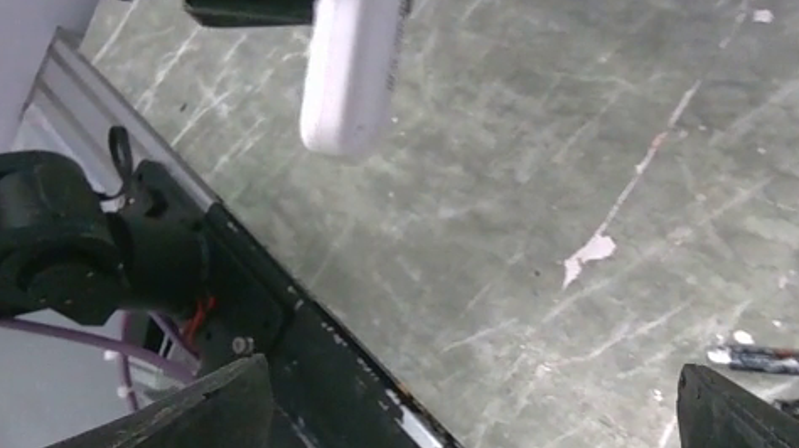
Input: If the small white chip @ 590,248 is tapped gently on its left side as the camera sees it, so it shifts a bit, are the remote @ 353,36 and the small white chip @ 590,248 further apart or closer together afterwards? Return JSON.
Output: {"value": "further apart"}
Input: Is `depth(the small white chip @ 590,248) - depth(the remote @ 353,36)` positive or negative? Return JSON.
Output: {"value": "positive"}
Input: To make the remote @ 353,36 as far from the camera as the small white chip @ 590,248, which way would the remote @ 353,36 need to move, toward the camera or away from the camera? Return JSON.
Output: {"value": "away from the camera"}
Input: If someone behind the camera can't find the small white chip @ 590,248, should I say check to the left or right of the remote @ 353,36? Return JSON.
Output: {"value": "right"}
